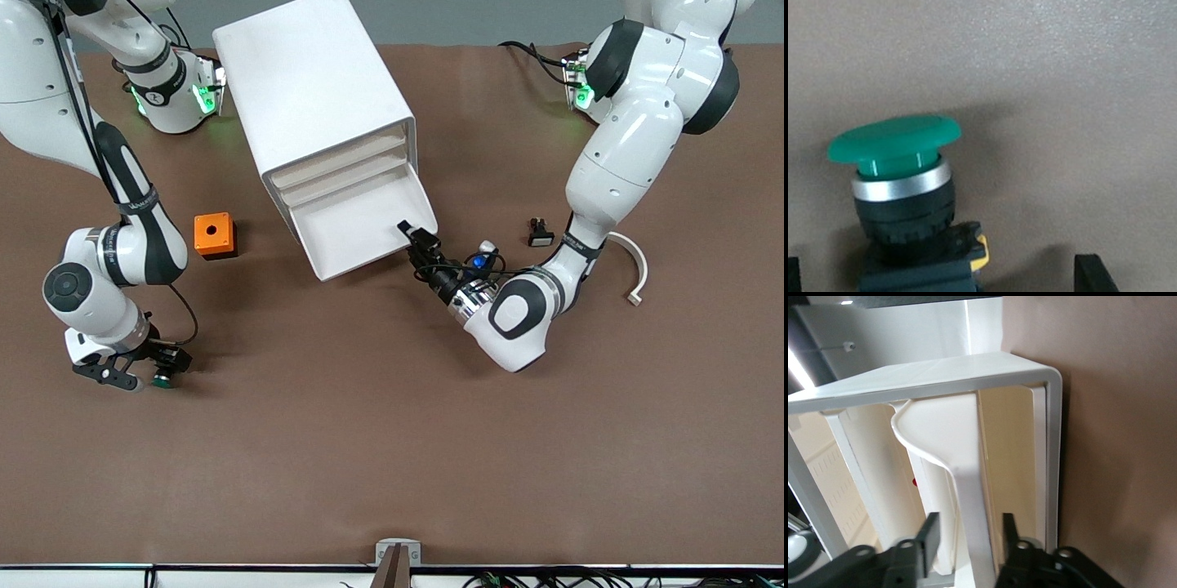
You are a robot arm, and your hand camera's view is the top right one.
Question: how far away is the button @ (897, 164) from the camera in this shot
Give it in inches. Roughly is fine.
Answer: 6

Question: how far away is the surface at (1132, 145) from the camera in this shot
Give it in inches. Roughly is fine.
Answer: 6

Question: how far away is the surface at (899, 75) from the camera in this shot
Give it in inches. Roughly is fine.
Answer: 6

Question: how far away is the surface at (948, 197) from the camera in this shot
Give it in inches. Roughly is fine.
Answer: 6

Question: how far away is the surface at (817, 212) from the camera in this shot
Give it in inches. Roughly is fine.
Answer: 6

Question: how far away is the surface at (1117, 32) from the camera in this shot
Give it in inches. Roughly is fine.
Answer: 6

